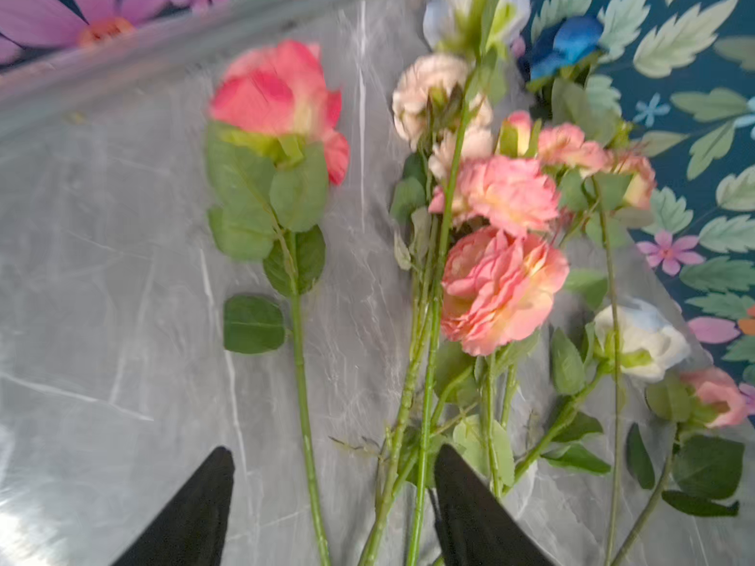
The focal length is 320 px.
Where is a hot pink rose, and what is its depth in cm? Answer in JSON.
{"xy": [505, 277], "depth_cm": 17.7}
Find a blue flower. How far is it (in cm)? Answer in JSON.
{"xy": [646, 111], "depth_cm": 35.6}
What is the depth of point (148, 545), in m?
0.061
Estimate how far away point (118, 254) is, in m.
0.177
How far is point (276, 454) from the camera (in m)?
0.188
